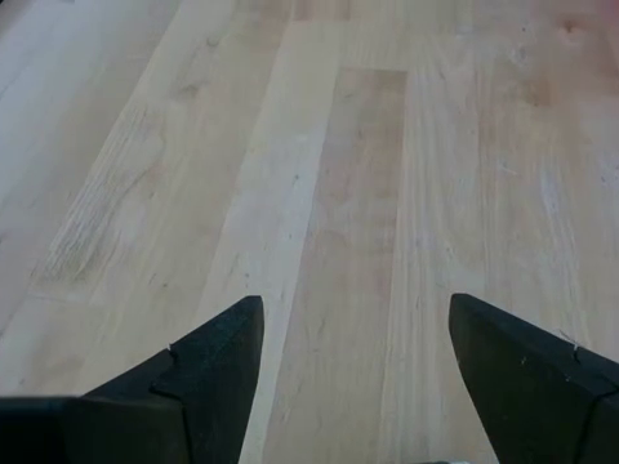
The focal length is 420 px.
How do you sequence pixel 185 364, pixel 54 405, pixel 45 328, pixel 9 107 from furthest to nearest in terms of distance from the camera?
pixel 9 107 → pixel 45 328 → pixel 185 364 → pixel 54 405

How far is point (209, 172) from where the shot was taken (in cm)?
24.7

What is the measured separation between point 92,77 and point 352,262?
0.233m

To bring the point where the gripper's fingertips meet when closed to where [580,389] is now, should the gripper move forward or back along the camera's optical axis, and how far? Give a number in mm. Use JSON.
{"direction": "back", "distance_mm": 49}

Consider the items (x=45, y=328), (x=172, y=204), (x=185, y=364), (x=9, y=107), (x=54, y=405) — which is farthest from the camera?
(x=9, y=107)

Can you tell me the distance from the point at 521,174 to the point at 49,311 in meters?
0.259

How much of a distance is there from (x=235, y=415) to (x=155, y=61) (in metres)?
0.289

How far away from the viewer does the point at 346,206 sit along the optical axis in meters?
0.227

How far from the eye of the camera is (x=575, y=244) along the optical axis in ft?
0.682

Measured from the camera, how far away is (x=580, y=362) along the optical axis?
0.067m

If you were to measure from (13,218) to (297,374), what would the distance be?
0.186 m

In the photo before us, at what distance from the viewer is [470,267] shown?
205 millimetres

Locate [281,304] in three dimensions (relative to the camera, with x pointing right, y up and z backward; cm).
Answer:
(-1.3, -3.5, -20.1)

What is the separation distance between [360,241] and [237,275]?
0.065 m

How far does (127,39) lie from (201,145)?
13.3cm

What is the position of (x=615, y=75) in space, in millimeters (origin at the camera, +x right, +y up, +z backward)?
(200, 102, -268)

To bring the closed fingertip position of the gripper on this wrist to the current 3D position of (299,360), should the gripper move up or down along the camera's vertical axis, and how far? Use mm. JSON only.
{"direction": "down", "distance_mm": 37}

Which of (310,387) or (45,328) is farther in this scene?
(45,328)

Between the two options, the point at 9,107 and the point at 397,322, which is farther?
the point at 9,107

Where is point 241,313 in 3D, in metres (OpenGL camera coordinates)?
(-0.015, -0.018, -0.092)

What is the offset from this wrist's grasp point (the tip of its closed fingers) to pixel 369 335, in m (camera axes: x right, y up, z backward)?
(0.016, -0.027, -0.081)

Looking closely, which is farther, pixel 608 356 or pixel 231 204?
pixel 231 204

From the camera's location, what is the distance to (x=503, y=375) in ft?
0.261

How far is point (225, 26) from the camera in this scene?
0.321 metres

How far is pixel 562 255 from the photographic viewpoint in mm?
205

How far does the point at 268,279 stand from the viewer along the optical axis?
20.8cm

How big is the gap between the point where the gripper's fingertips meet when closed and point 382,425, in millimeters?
88
